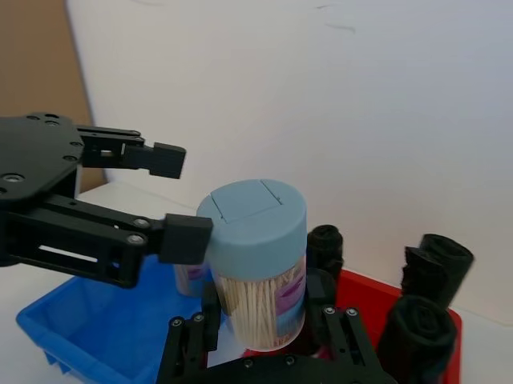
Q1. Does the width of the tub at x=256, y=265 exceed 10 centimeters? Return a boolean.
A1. false

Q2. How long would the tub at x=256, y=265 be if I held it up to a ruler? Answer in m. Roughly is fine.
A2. I'd say 0.08 meters.

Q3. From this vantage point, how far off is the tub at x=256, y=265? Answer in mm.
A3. The depth is 123 millimeters.

